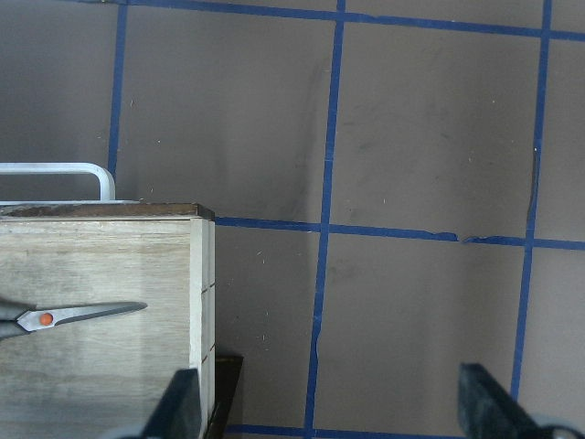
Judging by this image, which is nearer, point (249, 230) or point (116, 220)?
point (116, 220)

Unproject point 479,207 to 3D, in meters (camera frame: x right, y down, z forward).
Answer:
(0.213, -0.016, 0.485)

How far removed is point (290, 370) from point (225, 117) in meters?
0.298

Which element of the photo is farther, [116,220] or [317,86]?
[317,86]

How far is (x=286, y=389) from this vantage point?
49.0 centimetres

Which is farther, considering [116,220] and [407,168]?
[407,168]

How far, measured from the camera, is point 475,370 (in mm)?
138

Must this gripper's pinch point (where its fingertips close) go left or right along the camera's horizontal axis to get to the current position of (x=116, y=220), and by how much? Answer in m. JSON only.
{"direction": "left", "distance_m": 0.154}

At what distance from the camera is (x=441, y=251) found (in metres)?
0.487

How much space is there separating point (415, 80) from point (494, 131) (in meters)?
0.108

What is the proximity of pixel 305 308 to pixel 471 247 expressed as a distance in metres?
0.202

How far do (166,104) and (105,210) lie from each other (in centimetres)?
21.3

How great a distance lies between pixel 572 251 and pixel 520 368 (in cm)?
14.9

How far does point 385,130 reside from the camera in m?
0.480

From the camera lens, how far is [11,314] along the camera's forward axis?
1.155ft

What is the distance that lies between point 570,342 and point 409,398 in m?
0.200

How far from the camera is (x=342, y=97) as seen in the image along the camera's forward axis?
47.7 centimetres

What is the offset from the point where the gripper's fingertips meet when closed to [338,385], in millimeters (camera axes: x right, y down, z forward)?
(40, 132, 330)

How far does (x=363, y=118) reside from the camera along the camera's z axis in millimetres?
479

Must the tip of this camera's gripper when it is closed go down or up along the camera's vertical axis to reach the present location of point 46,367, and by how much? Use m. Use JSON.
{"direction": "down", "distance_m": 0.066}

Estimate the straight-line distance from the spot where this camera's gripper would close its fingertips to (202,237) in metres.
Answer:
0.184

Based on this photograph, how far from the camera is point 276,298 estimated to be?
48.5 cm

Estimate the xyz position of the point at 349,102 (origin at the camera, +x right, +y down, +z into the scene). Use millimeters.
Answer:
(63, -133, 477)

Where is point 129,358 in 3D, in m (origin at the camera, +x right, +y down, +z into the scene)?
(-0.139, 0.116, 0.360)

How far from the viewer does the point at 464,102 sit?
0.480 meters
